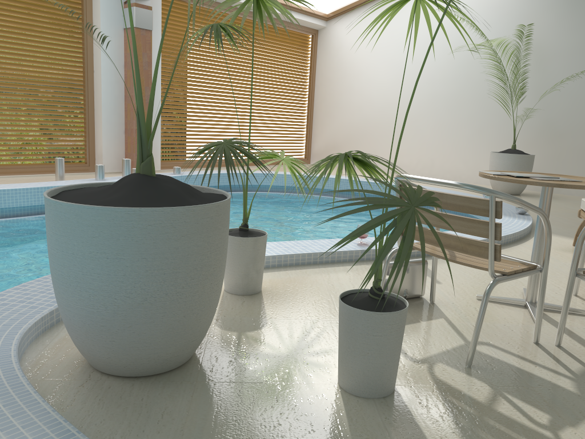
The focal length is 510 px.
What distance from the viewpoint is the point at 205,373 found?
1883 mm

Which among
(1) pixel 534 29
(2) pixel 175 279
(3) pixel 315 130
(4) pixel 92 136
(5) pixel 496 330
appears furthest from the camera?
(3) pixel 315 130

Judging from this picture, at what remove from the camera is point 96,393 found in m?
1.71

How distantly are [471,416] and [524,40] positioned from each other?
8.53m

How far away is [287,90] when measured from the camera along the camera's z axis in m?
11.3

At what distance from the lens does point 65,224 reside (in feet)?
5.31

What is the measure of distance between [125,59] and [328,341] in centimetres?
684

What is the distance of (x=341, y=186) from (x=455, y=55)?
3501 millimetres

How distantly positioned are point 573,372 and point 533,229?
3.41 m

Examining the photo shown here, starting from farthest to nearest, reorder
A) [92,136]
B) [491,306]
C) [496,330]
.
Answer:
[92,136] → [491,306] → [496,330]

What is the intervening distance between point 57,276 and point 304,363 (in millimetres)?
967

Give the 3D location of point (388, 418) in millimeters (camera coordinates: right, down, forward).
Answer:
(313, 651, 1655)

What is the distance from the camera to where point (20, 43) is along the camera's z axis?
7.06 meters

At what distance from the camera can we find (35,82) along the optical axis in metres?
7.31

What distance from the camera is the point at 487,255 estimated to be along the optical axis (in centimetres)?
209

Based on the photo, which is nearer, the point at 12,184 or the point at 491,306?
the point at 491,306

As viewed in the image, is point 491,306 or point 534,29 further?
point 534,29

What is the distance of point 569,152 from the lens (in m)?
8.34

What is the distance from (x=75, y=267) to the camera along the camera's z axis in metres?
1.64

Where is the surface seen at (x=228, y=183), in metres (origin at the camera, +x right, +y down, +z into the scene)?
(-1.05, -0.59, 8.28)

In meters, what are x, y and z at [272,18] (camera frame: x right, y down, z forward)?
(-0.12, -1.20, 3.03)

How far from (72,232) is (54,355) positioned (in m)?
0.63

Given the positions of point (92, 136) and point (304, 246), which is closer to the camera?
point (304, 246)
